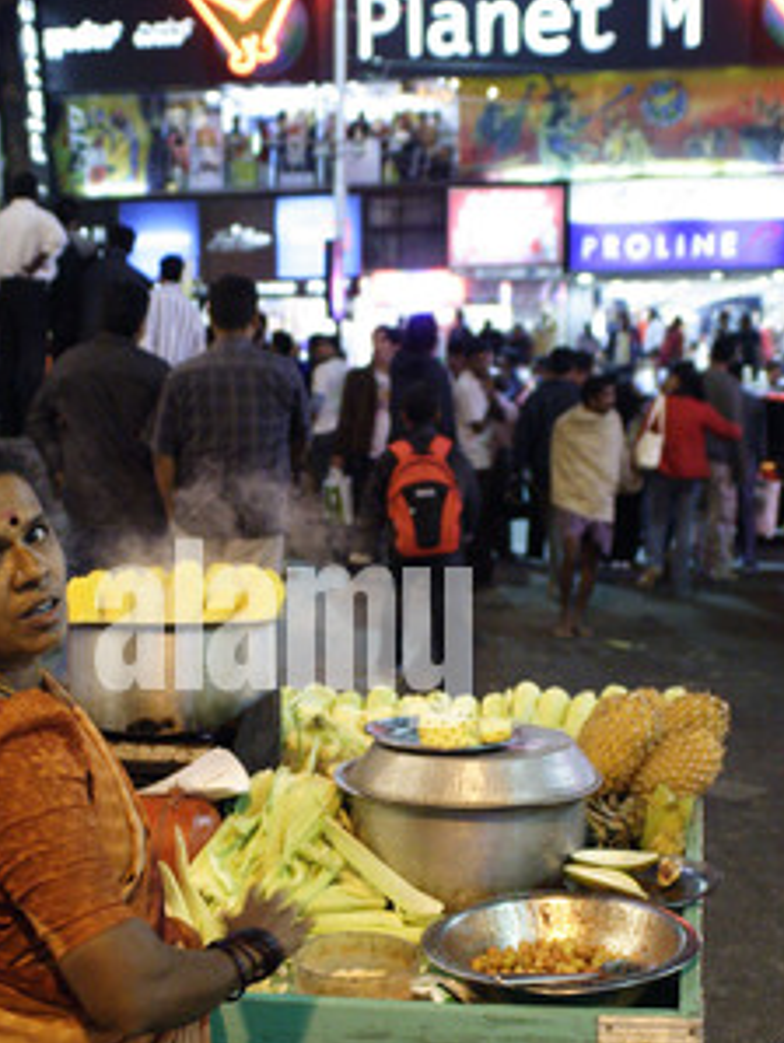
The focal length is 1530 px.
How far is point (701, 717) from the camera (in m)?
3.69
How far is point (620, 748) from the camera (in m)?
3.66
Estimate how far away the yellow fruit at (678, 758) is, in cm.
357.6
